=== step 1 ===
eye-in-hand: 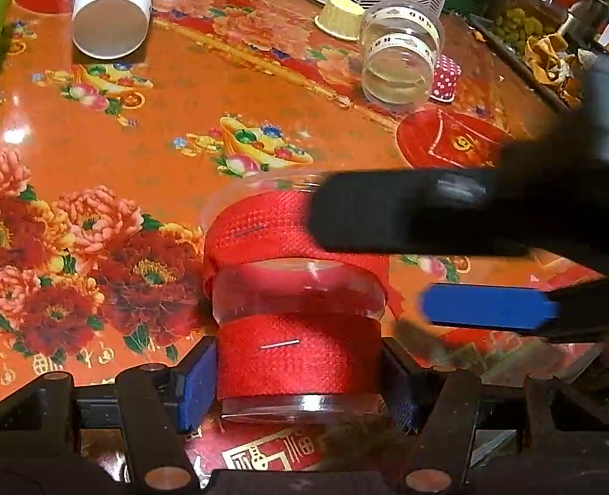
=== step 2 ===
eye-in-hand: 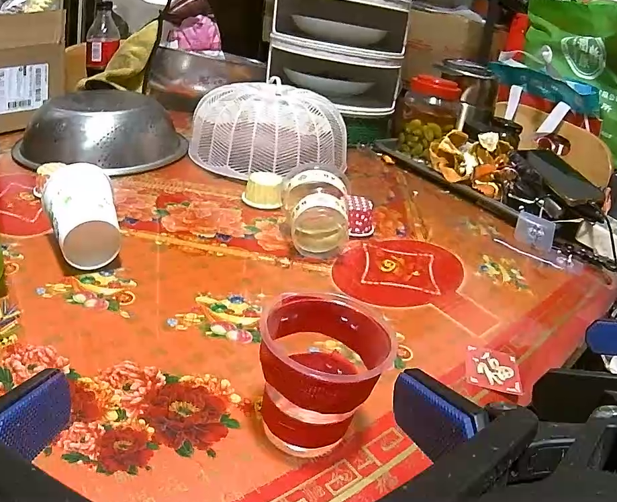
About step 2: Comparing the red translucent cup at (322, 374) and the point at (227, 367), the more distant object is the point at (227, 367).
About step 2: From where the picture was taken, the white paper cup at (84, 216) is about three hundred sixty-five millimetres away.
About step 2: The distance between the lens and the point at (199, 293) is three hundred ninety-six millimetres.
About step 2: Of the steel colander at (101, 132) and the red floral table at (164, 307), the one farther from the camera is the steel colander.
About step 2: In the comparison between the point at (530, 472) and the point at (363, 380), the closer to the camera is the point at (530, 472).
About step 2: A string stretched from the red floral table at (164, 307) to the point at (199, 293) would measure thirty-four millimetres.
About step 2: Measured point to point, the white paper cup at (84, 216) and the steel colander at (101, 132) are two hundred fifty-three millimetres apart.
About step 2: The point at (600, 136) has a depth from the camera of nine hundred fifty-five millimetres.
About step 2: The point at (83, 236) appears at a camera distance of three hundred sixty-eight millimetres.
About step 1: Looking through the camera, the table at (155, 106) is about two hundred forty-six millimetres away.
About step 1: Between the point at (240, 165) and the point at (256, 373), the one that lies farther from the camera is the point at (240, 165).
